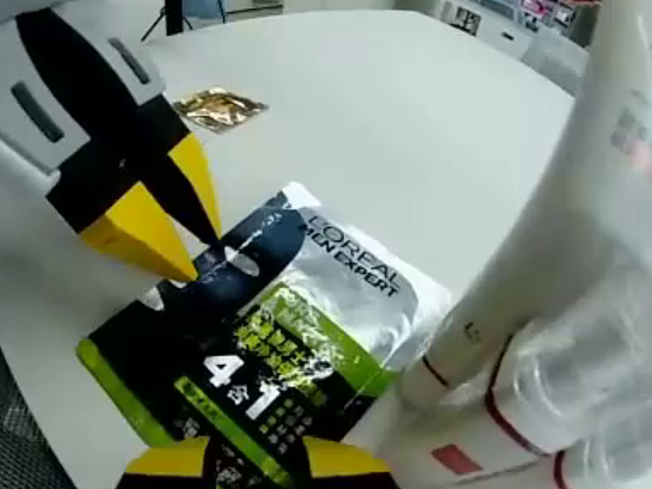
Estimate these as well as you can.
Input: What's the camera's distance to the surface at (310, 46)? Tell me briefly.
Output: The surface at (310, 46) sits about 437 mm away.
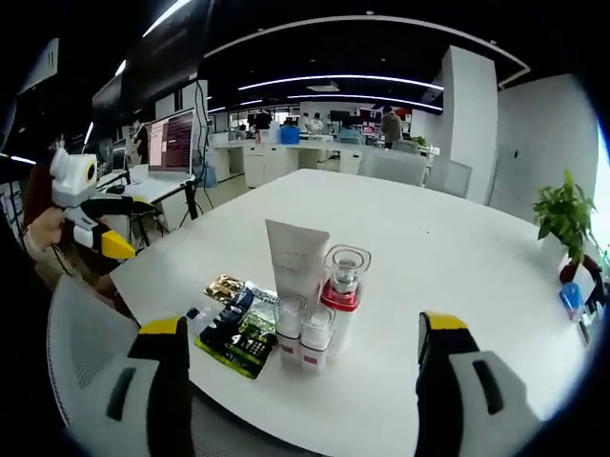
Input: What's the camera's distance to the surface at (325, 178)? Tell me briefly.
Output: The surface at (325, 178) sits about 1025 mm away.
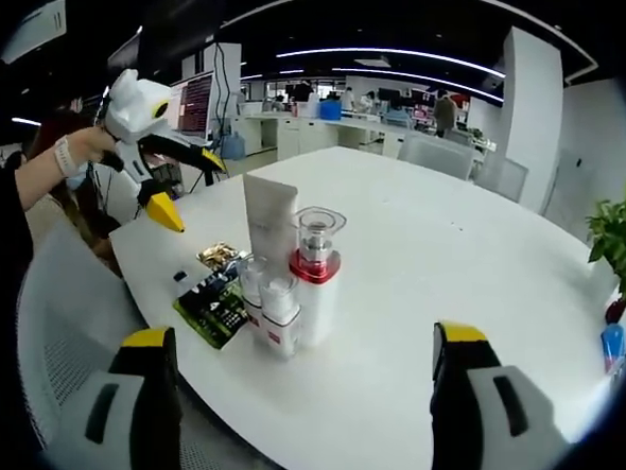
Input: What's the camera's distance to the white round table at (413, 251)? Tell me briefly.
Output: The white round table at (413, 251) sits about 410 mm away.
